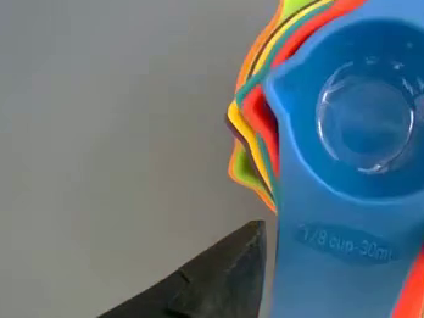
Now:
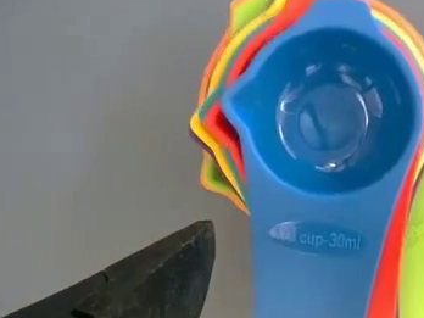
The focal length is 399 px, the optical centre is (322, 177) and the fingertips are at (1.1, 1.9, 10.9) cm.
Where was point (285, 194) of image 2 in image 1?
[320, 194]
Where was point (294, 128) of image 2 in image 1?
[334, 124]
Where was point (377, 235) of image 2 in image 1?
[411, 247]
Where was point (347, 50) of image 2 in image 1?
[404, 46]
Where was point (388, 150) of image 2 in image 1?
out of view
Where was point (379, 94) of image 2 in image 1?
out of view
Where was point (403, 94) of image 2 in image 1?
out of view
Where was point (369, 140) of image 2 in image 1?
[413, 148]
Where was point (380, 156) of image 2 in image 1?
out of view
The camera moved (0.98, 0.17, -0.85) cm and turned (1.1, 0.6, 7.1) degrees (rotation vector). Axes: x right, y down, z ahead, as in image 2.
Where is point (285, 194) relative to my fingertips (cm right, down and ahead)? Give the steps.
Same point in image 1: (320, 194)
Lens distortion: small
Without the rotation = (320, 194) rotated by (-1.1, -0.6, -7.1) degrees = (318, 202)
Disparity in x = 318 - 285 = 33 px
Pixels from centre = 318 - 322 = -4 px
Depth = (focal length · move right - pixels from centre · move ahead) / disparity = (399 · 0.98 - (-4) · (-0.85)) / 33 = (391.02 - 3.4) / 33 = 387.62 / 33 = 11.7 cm
Right of the camera = (x - centre x) · depth / focal length = (285 - 322) · 11.7 / 399 = -1.1 cm
Down from the camera = (y - centre y) · depth / focal length = (194 - 177) · 11.7 / 399 = 0.5 cm
Offset = (right, down, depth) - fingertips = (-1.1, 0.5, 11.7) - (1.1, 1.9, 10.9) = (-2.2, -1.4, 0.8) cm
Is that point where the fingertips would close? maybe
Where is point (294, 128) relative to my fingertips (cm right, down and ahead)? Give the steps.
Same point in image 1: (334, 124)
Lens distortion: small
Without the rotation = (334, 124) rotated by (-1.1, -0.6, -7.1) degrees = (324, 131)
Disparity in x = 324 - 294 = 30 px
Pixels from centre = 324 - 322 = 2 px
Depth = (focal length · move right - pixels from centre · move ahead) / disparity = (399 · 0.98 - 2 · (-0.85)) / 30 = (391.02 - (-1.7)) / 30 = 392.72 / 30 = 13.1 cm
Right of the camera = (x - centre x) · depth / focal length = (294 - 322) · 13.1 / 399 = -0.9 cm
Down from the camera = (y - centre y) · depth / focal length = (128 - 177) · 13.1 / 399 = -1.6 cm
Offset = (right, down, depth) - fingertips = (-0.9, -1.6, 13.1) - (1.1, 1.9, 10.9) = (-2.0, -3.5, 2.2) cm
Is that point where the fingertips would close? no
